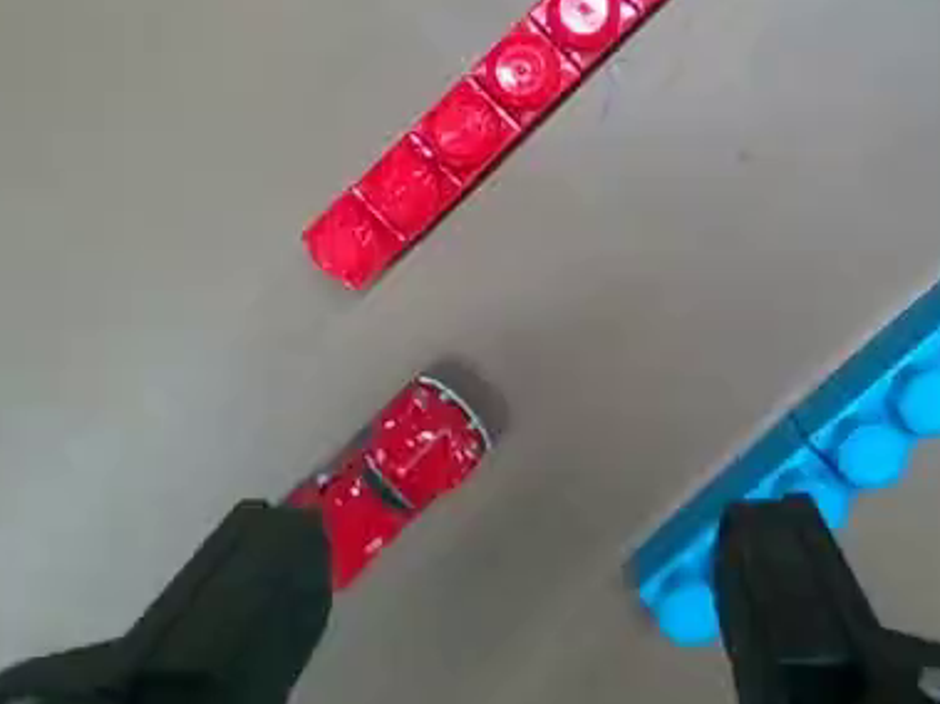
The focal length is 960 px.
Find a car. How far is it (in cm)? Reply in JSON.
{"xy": [427, 440], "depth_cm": 39.4}
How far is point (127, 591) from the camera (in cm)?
43.4
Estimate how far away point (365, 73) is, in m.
0.402
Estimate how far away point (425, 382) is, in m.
0.407
